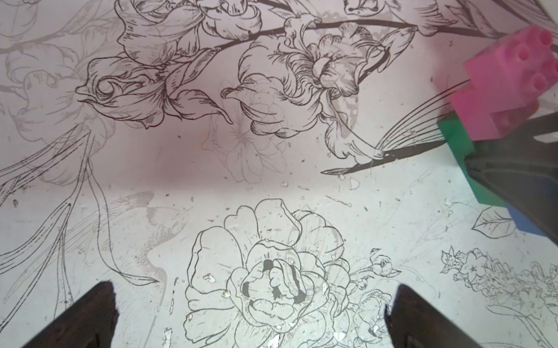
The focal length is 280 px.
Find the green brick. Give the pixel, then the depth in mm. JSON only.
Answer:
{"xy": [455, 140], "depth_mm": 202}

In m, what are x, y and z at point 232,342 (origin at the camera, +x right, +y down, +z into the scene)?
(-0.029, 0.095, 0.180)

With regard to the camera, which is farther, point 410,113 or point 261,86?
point 410,113

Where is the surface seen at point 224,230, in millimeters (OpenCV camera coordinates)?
(-35, 32, 175)

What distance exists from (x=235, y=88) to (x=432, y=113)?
0.140 m

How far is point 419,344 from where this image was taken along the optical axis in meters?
0.090

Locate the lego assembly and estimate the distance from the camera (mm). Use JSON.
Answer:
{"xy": [478, 105], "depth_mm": 168}

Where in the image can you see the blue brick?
[523,225]

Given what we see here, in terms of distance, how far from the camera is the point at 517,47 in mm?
145

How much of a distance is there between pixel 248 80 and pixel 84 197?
0.118 metres

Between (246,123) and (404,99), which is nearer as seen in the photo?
(246,123)

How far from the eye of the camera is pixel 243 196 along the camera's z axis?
0.581 ft

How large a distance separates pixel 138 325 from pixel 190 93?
132 millimetres

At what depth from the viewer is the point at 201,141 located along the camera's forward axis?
6.67 inches

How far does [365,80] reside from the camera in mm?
193

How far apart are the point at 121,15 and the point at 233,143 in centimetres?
10.1

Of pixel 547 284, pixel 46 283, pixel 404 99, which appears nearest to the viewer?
pixel 46 283

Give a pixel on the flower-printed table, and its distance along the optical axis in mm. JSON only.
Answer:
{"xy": [170, 165], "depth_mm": 166}

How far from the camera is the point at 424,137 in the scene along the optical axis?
0.204m

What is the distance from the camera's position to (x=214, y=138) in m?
0.171

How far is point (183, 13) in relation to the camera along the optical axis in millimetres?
163
